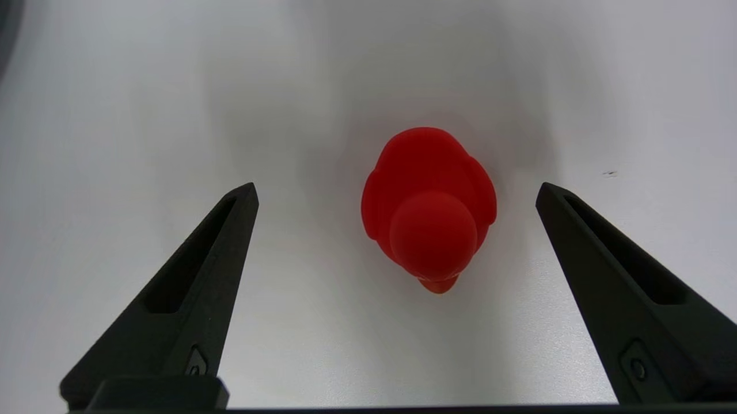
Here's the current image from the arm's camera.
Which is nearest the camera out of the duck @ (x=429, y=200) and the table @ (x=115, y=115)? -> The duck
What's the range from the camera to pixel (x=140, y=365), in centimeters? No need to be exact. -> About 6 cm
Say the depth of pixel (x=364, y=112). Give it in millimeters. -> About 150 mm
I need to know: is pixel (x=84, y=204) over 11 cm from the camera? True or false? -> True
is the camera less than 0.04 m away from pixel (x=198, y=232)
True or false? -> False
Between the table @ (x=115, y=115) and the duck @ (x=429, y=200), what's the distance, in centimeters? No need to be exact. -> About 15 cm
